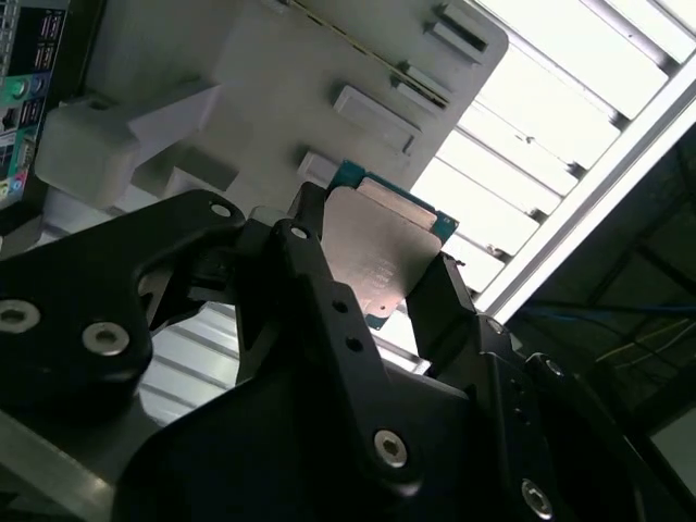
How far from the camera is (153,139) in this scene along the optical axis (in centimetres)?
20.1

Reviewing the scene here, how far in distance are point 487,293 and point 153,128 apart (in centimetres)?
26.7

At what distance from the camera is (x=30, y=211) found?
29.0 cm

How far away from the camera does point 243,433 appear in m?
0.063

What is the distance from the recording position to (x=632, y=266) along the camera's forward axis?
1245 millimetres

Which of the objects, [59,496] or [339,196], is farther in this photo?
[339,196]

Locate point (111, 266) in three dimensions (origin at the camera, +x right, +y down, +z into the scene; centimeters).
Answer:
(-4.1, 0.1, 7.4)

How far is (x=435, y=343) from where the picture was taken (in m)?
0.130

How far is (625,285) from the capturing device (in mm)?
1273

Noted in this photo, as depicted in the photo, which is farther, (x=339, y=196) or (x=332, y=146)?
(x=332, y=146)

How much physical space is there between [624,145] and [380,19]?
185 mm

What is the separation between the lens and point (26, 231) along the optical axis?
28.8cm

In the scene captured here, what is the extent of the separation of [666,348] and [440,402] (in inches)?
65.76

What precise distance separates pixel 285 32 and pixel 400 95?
79mm

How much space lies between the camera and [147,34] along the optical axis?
25.5 centimetres

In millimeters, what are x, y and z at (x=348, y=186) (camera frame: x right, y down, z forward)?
(1, -22, 134)

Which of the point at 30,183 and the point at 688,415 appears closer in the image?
the point at 30,183

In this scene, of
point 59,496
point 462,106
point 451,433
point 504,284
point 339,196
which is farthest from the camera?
point 504,284

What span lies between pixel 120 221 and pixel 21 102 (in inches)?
8.87

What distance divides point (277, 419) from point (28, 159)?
0.293 m

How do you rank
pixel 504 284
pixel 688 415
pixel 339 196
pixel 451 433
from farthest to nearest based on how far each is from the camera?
pixel 688 415 > pixel 504 284 > pixel 339 196 > pixel 451 433

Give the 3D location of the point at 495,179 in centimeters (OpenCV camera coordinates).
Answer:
(10.5, -5.6, 30.4)

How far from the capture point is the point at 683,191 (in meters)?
1.138
